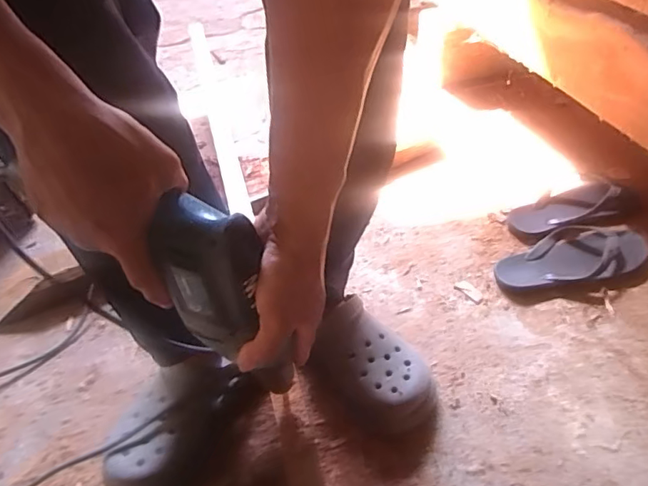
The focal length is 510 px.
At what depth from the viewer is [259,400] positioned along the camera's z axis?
2.176ft

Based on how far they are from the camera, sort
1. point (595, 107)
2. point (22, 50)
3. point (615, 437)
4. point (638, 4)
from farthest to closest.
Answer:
point (595, 107) → point (638, 4) → point (615, 437) → point (22, 50)

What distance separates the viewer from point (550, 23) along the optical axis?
0.940 meters

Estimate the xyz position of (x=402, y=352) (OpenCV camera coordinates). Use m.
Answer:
(0.102, 0.142, 0.646)

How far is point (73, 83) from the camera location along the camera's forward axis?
31.2 centimetres

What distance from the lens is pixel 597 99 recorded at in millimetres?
848

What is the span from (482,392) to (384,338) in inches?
5.84

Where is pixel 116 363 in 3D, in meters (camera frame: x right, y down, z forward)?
(-0.292, 0.174, 0.754)

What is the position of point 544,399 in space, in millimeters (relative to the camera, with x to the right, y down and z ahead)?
(283, 201, 623)

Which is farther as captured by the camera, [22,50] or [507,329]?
[507,329]

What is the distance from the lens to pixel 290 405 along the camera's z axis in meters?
0.499

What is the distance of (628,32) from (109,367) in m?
0.908

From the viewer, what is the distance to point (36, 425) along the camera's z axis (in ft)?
2.265

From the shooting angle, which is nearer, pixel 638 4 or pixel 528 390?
pixel 528 390

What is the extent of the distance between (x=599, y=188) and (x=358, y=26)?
0.745 m

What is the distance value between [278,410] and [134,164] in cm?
27.7

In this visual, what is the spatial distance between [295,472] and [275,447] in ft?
0.649

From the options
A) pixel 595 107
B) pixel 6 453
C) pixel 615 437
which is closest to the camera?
pixel 615 437

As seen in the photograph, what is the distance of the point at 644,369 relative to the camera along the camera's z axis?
633mm

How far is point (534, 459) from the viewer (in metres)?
0.570

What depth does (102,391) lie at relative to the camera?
71.3cm

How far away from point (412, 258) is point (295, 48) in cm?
57.6

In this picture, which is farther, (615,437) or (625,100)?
(625,100)
